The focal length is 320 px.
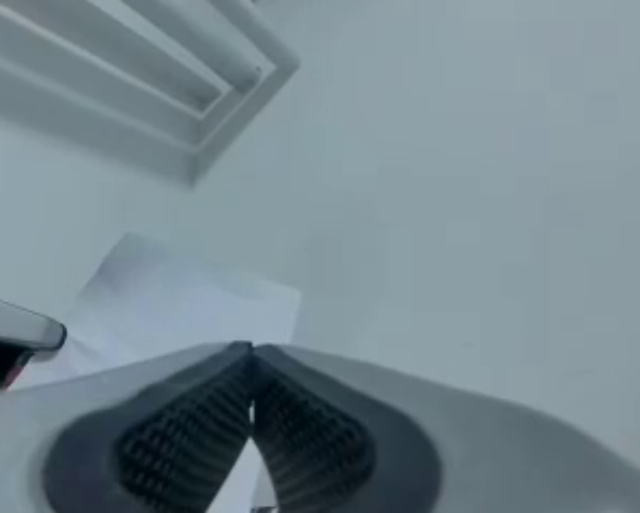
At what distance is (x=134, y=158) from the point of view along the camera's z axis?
1083mm

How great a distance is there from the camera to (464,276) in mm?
839

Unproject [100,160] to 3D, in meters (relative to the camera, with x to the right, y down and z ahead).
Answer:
(-0.780, -0.325, 0.955)

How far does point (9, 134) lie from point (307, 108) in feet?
3.37

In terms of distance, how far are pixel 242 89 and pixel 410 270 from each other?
1.00 meters

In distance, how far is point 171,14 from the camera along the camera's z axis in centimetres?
80.2

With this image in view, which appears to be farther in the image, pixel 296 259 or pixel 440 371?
pixel 296 259

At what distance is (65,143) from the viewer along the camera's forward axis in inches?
32.92

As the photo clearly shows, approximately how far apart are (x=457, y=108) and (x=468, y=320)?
0.57 metres

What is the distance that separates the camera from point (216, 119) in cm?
130.3

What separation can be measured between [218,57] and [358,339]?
110.7 cm

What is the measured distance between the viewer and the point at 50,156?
795mm

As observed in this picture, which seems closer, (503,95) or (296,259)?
(503,95)

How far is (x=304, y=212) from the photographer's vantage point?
106.1 centimetres

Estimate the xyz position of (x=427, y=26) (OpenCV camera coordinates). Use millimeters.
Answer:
(392, -726, 916)

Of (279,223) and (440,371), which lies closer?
(440,371)

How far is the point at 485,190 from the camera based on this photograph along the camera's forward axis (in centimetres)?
82.9

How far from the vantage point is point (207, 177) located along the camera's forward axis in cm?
128.0

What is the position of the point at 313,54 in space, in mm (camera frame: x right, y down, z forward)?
(3, -766, 1110)

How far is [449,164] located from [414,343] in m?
0.48

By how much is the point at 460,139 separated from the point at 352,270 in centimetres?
47.7
